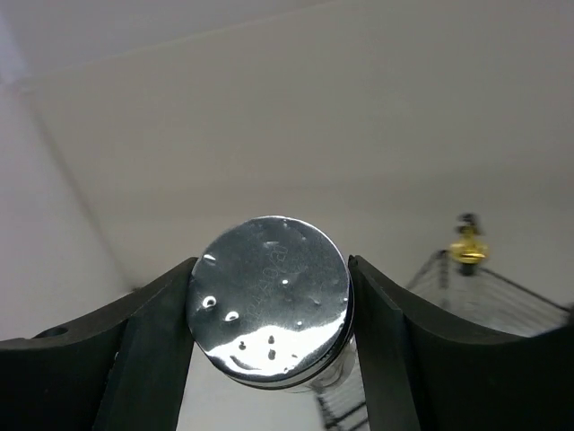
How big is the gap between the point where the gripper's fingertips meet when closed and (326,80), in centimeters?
45.5

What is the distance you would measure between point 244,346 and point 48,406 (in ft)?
0.20

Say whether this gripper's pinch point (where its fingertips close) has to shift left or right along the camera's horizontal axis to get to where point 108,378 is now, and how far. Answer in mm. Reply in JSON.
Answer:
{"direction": "left", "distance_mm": 31}

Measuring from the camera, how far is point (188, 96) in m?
0.63

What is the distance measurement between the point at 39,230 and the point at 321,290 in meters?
0.88

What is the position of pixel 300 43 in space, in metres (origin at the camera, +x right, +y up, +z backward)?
(0.018, 0.260, -0.526)

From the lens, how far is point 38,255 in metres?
0.78

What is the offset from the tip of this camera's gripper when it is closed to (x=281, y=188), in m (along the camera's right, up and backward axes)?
(-0.009, 0.075, -0.512)

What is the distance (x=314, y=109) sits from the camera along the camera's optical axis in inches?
22.24

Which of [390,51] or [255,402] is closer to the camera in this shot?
[390,51]

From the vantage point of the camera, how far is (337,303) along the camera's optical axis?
110 millimetres

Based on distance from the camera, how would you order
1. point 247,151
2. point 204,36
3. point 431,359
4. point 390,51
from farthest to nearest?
point 247,151 > point 204,36 > point 390,51 > point 431,359

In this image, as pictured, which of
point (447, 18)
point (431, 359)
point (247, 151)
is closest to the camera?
point (431, 359)

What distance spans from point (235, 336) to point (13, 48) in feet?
2.90

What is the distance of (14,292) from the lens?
73.8cm

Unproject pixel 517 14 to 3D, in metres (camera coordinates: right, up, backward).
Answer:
(0.278, 0.246, -0.425)

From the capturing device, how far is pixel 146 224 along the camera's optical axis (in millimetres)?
837

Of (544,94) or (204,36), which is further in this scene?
(204,36)

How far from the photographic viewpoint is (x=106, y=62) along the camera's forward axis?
64.6cm

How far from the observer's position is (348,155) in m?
0.58

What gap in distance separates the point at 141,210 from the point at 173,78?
13.08 inches

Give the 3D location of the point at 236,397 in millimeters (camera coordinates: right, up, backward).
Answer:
(-90, -306, -602)

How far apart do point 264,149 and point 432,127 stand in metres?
0.28

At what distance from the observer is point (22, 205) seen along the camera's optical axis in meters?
0.75

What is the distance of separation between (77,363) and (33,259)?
34.97 inches

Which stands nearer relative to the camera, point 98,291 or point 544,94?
point 544,94

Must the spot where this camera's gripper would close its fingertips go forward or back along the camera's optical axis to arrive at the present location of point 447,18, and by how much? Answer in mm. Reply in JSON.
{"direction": "forward", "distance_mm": 301}
